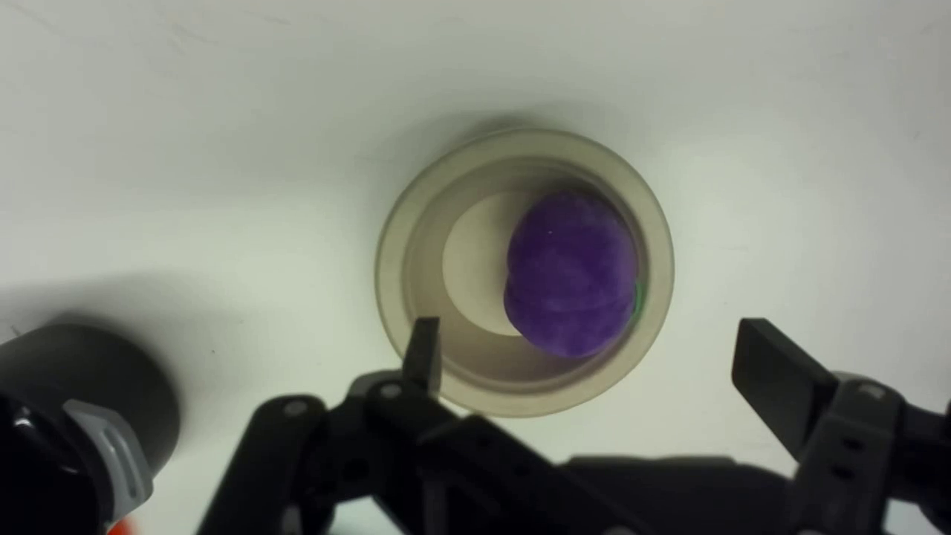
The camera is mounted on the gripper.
<question>What's the range from the camera to the bowl?</question>
<answer>0.32 m</answer>
<question>Please work out how wide the purple plush toy is.</question>
<answer>0.06 m</answer>
<question>How much distance lies between the bowl at pixel (473, 270) and the purple plush toy at pixel (572, 274), point to point?</question>
<answer>0.08 m</answer>
